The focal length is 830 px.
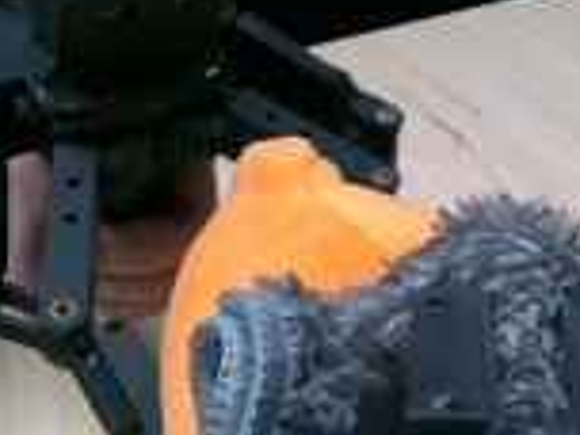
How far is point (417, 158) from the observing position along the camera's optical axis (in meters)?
0.446

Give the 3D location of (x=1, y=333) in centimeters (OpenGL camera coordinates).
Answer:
(-6.1, -2.6, -19.0)

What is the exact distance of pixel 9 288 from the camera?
19.3 centimetres

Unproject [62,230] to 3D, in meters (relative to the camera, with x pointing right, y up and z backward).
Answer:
(-0.050, -0.004, -0.199)

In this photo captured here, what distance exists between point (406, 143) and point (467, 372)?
1.303ft

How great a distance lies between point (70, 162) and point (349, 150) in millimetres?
69

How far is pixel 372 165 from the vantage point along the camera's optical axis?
0.225 m

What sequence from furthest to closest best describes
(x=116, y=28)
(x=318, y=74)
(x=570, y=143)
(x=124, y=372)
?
1. (x=570, y=143)
2. (x=318, y=74)
3. (x=116, y=28)
4. (x=124, y=372)

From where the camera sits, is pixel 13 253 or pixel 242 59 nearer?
pixel 13 253

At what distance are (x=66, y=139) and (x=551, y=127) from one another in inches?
12.23

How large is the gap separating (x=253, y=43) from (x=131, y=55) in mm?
34

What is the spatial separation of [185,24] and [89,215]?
0.055 meters

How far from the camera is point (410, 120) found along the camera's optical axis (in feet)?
1.614

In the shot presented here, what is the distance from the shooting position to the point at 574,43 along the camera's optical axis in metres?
0.553

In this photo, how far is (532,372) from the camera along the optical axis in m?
0.088

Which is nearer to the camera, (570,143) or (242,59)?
(242,59)

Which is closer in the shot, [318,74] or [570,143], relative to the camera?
[318,74]

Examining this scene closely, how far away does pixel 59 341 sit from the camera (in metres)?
0.186

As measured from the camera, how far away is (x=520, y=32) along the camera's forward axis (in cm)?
58.7

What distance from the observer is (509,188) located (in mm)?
403

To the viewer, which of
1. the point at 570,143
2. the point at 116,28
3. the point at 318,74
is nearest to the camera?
the point at 116,28

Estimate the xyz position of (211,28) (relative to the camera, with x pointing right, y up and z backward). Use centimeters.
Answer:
(-1.9, 4.9, -22.9)

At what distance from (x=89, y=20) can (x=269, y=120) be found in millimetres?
51
